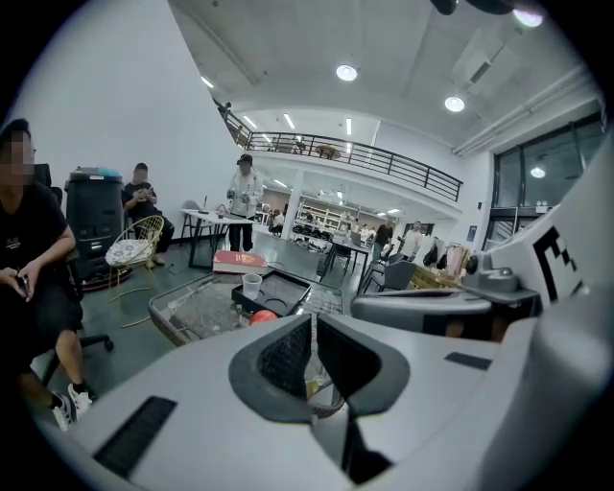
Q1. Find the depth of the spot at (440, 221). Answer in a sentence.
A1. Judging by eye, the spot at (440, 221) is 4.27 m from the camera.

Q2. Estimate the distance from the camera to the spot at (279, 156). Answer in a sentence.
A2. The spot at (279, 156) has a depth from the camera of 4.23 m.

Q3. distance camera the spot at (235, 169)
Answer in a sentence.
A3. The z-distance from the camera to the spot at (235, 169) is 3.08 m.

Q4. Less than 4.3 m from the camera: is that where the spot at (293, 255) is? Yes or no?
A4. yes

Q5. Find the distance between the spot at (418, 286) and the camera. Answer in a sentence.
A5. The spot at (418, 286) appears at a camera distance of 3.05 m.

